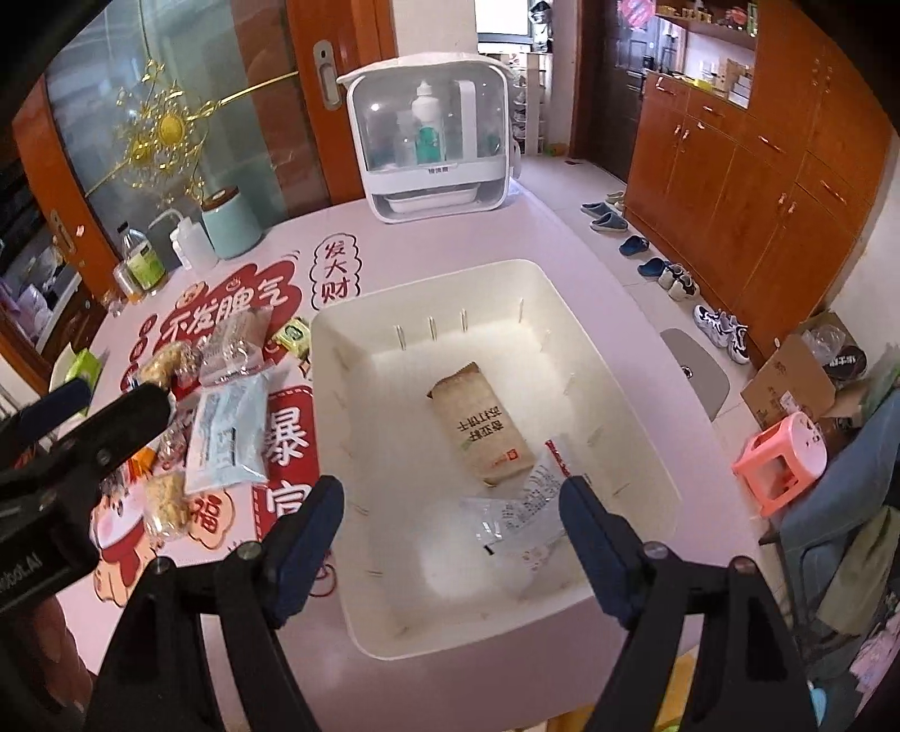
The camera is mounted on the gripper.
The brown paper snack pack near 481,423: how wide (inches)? 2.3 inches
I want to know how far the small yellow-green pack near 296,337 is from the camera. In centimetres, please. 39.7 centimetres
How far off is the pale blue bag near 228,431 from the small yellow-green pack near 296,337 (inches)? 5.9 inches
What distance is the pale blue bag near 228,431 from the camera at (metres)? 0.304 metres
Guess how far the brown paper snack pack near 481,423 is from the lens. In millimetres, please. 319 millimetres
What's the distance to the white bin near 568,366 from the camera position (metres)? 0.323 metres
